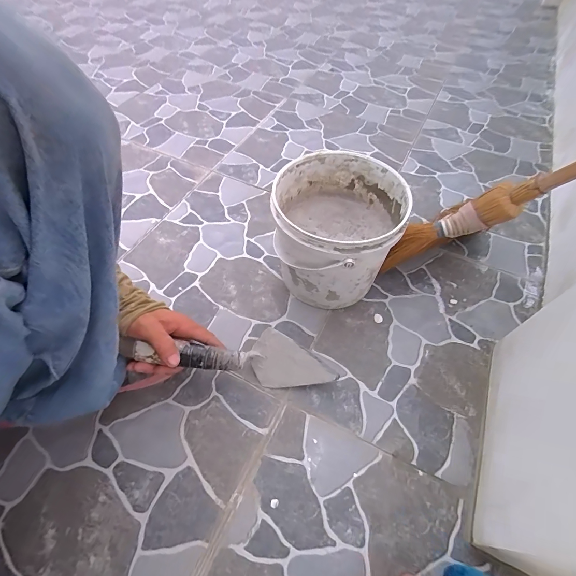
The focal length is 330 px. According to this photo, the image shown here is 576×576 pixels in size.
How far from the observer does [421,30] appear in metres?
1.342

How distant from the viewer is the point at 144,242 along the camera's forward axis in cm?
65.9

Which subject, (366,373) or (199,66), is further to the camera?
(199,66)

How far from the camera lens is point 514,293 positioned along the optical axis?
0.602 meters

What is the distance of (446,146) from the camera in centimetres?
89.4

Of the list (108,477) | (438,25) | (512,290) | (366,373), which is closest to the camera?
(108,477)

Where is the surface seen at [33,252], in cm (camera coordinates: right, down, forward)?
(-15.5, -2.2, 19.9)

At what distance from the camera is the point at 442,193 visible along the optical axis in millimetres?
780

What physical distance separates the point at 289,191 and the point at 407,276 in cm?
27.9

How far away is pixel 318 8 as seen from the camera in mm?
1632

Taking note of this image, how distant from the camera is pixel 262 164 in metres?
0.810

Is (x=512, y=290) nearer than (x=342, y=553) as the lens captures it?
No

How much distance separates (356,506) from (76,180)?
453 millimetres

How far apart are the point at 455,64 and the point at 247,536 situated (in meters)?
1.504

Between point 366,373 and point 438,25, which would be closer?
point 366,373

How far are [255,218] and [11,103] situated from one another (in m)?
0.571

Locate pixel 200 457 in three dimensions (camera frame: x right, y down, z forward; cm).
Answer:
(-11.8, 22.8, 44.0)

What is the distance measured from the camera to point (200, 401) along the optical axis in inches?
19.02

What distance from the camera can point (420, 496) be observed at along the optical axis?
0.416 meters

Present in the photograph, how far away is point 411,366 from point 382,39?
1.432 m

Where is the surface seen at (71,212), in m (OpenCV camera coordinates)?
(-0.135, -0.047, 0.203)

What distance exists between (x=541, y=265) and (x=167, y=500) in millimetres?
768

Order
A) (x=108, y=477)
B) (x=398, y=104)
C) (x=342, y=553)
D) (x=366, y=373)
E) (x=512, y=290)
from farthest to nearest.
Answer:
(x=398, y=104), (x=512, y=290), (x=366, y=373), (x=108, y=477), (x=342, y=553)
